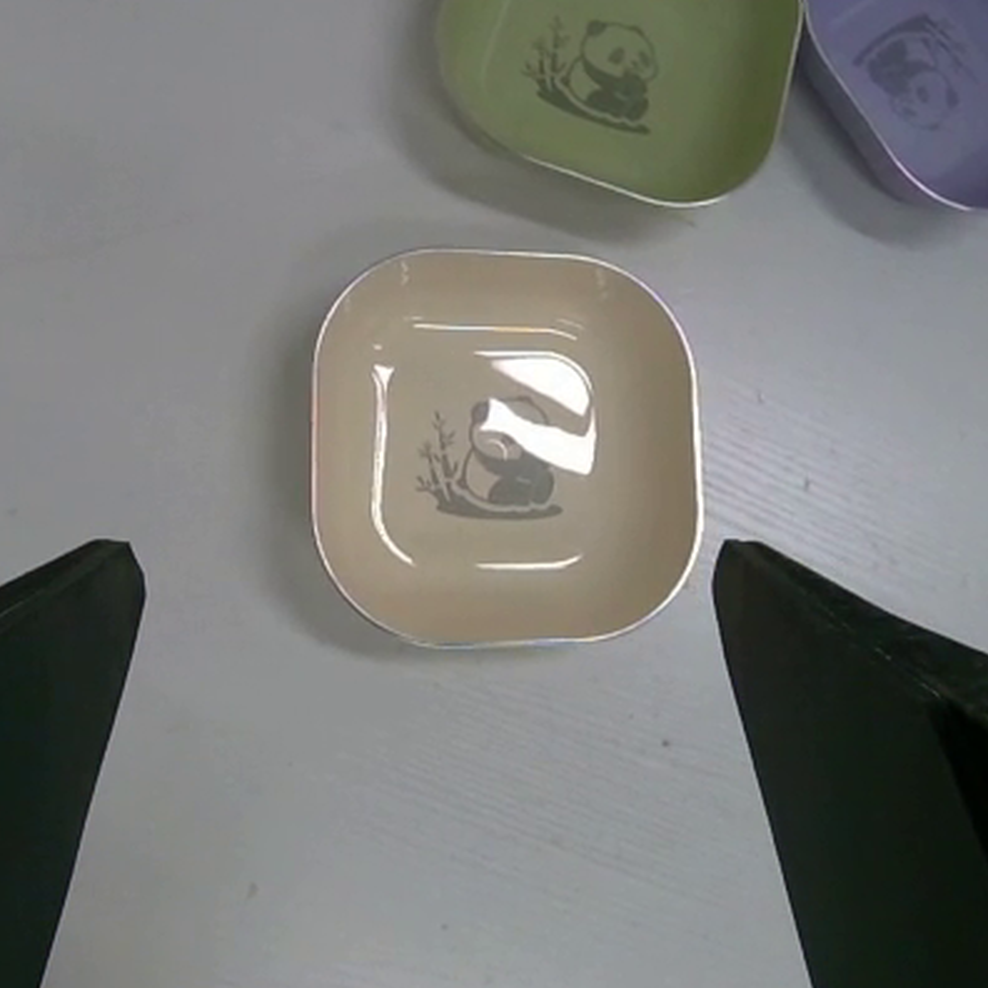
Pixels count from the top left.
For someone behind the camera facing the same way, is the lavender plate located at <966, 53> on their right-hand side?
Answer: yes
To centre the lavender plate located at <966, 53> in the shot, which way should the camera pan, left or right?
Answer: right
